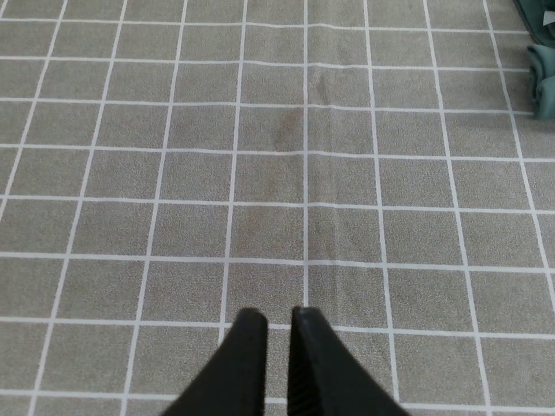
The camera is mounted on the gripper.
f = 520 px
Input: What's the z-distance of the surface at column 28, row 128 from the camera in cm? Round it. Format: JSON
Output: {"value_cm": 35}
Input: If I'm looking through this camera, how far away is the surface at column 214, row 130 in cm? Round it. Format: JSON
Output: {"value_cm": 35}
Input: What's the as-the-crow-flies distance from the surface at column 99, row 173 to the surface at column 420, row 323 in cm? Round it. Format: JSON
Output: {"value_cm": 22}
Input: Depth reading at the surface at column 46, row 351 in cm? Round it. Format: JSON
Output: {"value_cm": 28}
